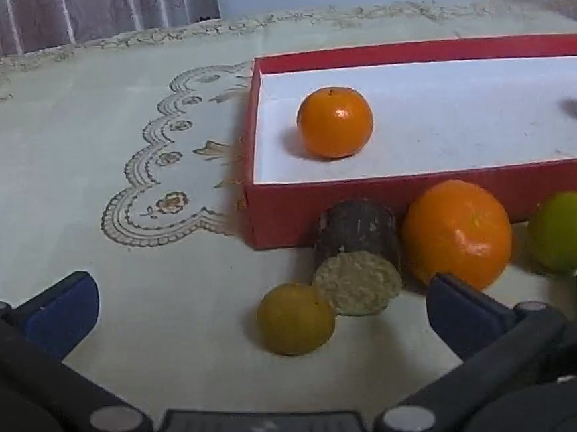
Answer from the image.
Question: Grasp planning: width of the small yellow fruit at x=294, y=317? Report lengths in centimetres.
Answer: 2.6 centimetres, roughly.

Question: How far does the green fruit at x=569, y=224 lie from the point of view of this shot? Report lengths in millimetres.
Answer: Around 170 millimetres.

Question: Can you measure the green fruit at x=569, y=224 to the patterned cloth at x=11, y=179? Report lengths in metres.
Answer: I'd say 0.329 metres.

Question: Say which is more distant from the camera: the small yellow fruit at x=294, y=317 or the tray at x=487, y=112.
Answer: My answer is the tray.

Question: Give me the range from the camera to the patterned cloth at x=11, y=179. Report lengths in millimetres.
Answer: About 314 millimetres from the camera.

